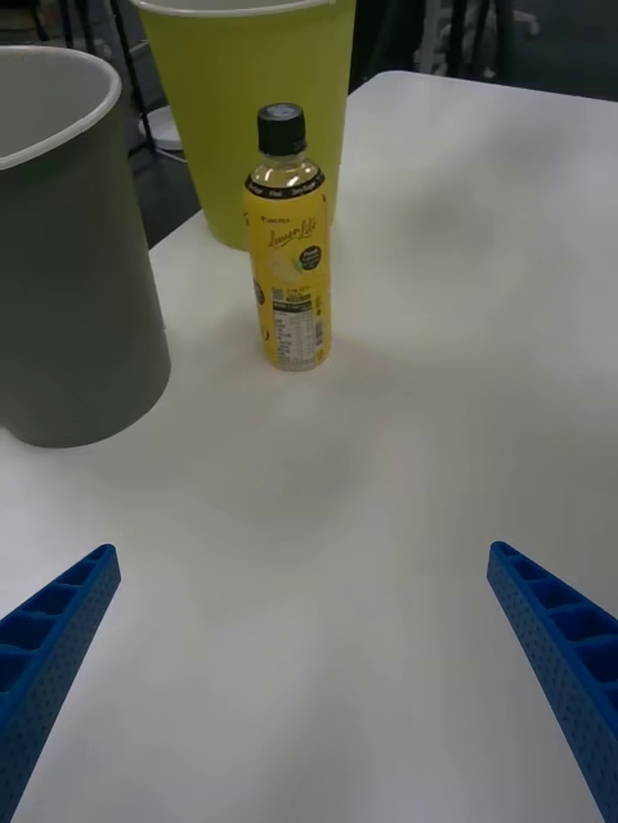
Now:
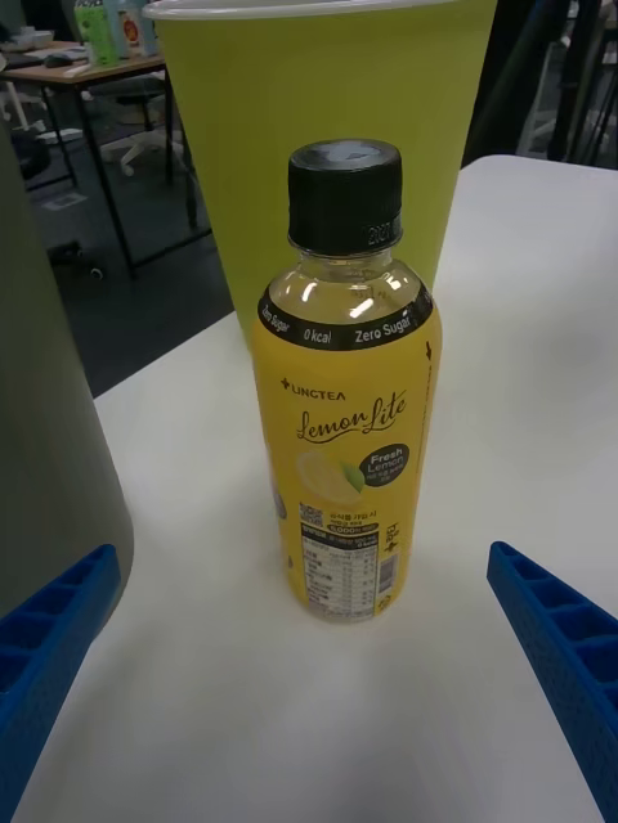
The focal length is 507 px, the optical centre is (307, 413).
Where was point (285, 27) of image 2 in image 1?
[232, 21]
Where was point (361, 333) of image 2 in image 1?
[294, 190]
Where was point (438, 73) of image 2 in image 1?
[324, 41]
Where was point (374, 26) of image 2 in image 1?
[283, 19]
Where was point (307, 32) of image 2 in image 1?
[245, 24]
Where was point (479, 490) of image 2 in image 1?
[372, 303]
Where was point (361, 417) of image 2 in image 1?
[297, 230]
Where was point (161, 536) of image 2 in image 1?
[185, 346]
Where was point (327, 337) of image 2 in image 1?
[280, 193]
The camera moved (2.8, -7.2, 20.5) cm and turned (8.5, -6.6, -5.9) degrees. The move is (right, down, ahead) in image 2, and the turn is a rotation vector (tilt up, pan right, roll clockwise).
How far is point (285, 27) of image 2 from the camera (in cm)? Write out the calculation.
Match in image 1: (232, 21)
Lens distortion: too large to triangulate
Depth: about 22.2 cm
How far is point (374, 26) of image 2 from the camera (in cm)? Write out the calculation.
Match in image 1: (283, 19)
Lens distortion: too large to triangulate
Depth: about 22.3 cm
